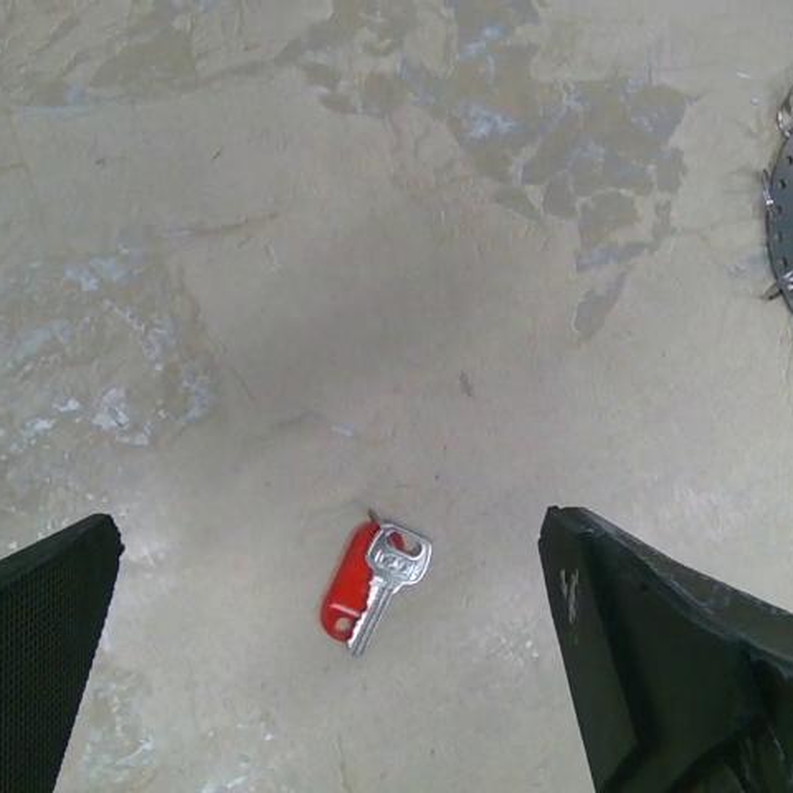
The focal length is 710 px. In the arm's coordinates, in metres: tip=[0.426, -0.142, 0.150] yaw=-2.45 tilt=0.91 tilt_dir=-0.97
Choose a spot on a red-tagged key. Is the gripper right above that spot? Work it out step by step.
Red-tagged key: at (344, 602)
Where the gripper would land: (314, 485)
Error right in the image ~ 0.011 m
Error up in the image ~ -0.046 m
Image right, in the arm's axes = (cos(yaw), sin(yaw)) = (cos(-2.45), sin(-2.45)) = (-0.770, -0.638)
Image up, in the arm's axes = (-sin(yaw), cos(yaw)) = (0.638, -0.770)
Move = error right * image right + error up * image up = 0.011 * (-0.770, -0.638) + (-0.046) * (0.638, -0.770) = (-0.038, 0.028) m
Target = tip + move = (0.426, -0.142) + (-0.038, 0.028) = (0.388, -0.114) m
Length of the move = sqrt((-0.038)**2 + 0.028**2) = 0.047 m
Lined up (within 0.02 m)? 0.047 >= 0.02, so no
